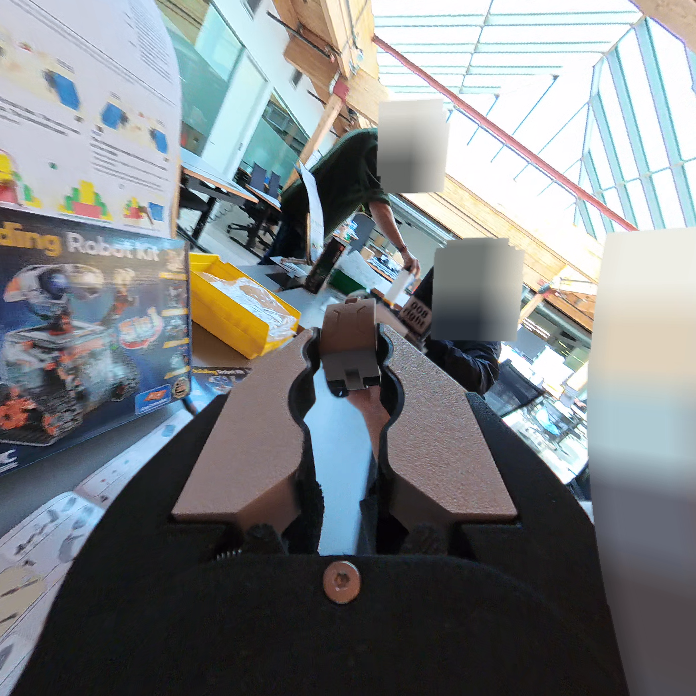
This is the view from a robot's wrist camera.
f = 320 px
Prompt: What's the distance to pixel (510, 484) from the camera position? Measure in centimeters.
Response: 6.7 cm

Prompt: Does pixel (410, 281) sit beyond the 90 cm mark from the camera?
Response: yep

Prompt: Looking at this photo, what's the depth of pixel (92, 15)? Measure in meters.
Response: 0.356 m

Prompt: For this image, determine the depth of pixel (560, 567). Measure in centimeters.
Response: 5.4 cm

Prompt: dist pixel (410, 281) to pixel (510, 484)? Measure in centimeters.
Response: 182.3 cm

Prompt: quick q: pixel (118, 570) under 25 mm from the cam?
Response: nope

